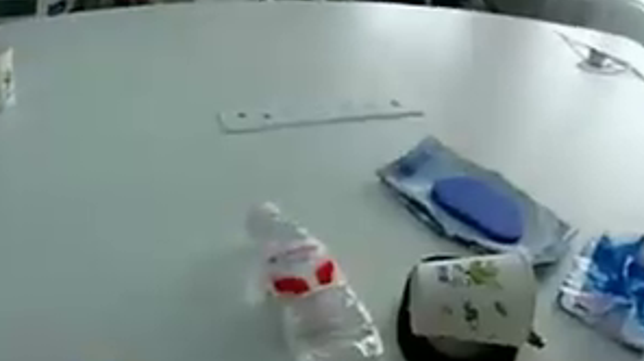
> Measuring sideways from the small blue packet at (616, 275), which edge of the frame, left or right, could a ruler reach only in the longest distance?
left
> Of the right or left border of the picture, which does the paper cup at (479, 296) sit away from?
left
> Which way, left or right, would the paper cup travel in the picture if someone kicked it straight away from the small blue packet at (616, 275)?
left
